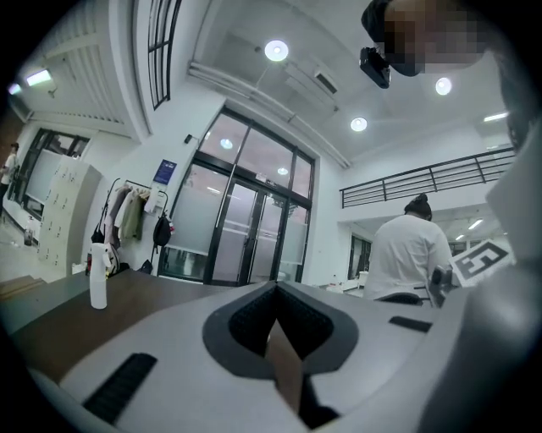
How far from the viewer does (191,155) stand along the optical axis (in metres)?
2.12

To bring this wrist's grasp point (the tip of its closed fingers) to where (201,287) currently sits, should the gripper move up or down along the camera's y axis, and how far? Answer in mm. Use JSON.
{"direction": "down", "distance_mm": 334}

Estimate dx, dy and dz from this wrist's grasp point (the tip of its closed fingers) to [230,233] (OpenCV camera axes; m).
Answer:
(-0.887, 0.286, 2.436)

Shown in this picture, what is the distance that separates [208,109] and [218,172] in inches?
62.12

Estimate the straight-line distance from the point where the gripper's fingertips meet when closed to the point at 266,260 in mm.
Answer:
2921

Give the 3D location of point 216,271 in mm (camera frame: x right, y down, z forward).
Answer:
(-1134, 1086, 2310)

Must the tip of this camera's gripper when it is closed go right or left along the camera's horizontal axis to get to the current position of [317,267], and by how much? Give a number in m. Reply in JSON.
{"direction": "right", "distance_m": 1.168}

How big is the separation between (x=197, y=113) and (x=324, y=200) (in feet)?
13.05

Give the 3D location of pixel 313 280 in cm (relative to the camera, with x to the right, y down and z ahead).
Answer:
(106.8, 168.3, 313.3)

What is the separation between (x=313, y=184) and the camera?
12.640 ft

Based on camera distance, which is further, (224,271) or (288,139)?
(288,139)

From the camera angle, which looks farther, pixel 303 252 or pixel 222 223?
pixel 303 252

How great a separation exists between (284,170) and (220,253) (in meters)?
2.66

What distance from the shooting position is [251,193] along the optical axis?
112.99 inches

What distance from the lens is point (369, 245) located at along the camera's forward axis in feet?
17.79

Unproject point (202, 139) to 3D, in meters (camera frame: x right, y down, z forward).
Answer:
(-1.586, -1.742, 2.407)

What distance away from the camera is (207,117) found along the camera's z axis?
87.00 inches

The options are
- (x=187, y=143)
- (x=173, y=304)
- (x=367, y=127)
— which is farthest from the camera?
(x=367, y=127)

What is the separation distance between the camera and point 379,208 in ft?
9.71

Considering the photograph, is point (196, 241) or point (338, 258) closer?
point (196, 241)

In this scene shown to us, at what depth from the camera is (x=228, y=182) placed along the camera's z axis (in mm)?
2593

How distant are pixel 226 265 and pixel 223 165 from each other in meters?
2.11

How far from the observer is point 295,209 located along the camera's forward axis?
345.4cm

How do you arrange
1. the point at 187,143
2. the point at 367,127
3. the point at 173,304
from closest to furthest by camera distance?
the point at 173,304
the point at 187,143
the point at 367,127

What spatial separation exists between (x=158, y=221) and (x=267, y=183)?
2321 millimetres

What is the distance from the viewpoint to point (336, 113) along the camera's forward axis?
291.9cm

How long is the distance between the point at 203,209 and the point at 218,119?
2361 millimetres
